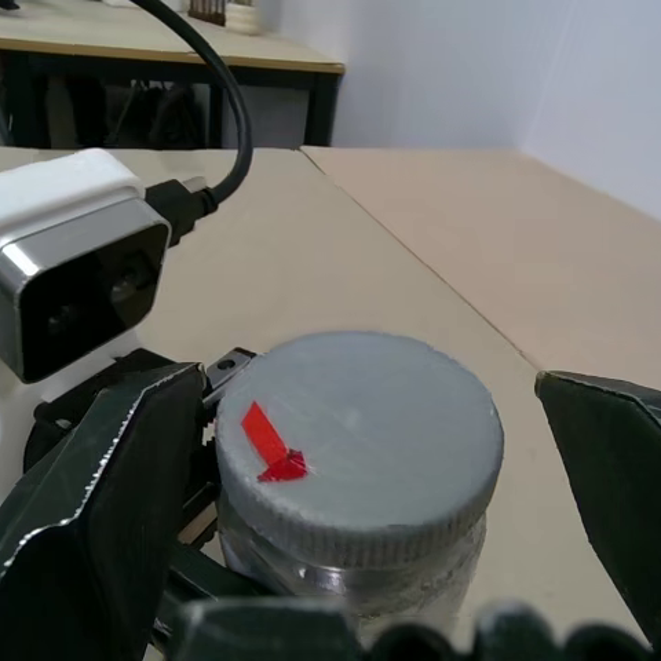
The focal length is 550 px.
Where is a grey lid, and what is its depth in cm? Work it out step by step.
Position in the image: (391, 426)
Endpoints: (218, 449), (501, 449)
Apparent size = 501 - 218 = 283 px
True size ≈ 4.5 cm
Distance from the camera = focal length × true size / apparent size = 550 × 4.5 / 283 = 8.7 cm
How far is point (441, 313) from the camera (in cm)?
42.3
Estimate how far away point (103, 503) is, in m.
0.061
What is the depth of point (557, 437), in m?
0.094
